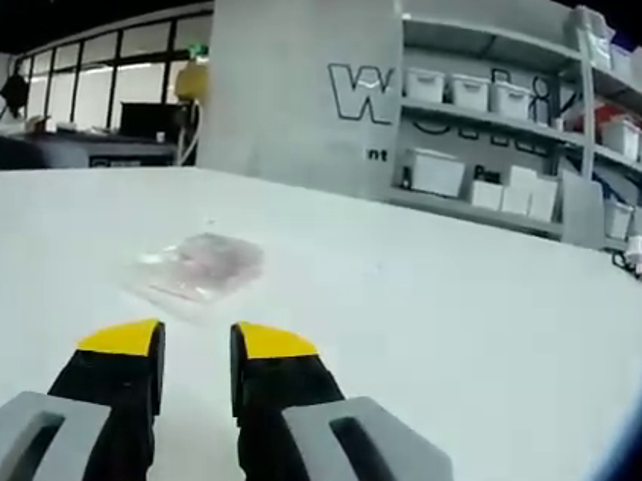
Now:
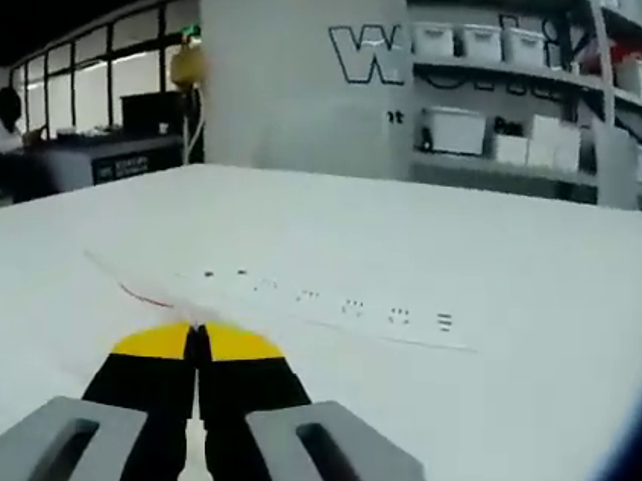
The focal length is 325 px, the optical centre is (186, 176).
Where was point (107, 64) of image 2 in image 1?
[112, 69]
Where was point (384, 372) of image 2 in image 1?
[336, 279]
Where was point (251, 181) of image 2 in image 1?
[241, 183]
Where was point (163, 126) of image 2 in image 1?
[160, 135]
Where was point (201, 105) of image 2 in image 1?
[199, 120]
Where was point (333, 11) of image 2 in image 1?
[334, 49]
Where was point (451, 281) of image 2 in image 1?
[394, 251]
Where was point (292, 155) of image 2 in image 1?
[278, 171]
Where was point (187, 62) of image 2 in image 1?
[192, 78]
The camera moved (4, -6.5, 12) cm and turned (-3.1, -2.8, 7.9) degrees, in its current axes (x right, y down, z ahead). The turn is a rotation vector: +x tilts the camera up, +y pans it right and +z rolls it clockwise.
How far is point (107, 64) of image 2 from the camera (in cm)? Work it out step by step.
In image 1: (112, 69)
Lens distortion: too large to triangulate
Estimated depth ≈ 415.6 cm
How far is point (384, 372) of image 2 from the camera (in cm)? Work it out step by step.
In image 1: (336, 279)
Lens distortion: too large to triangulate
Estimated depth ≈ 15.3 cm
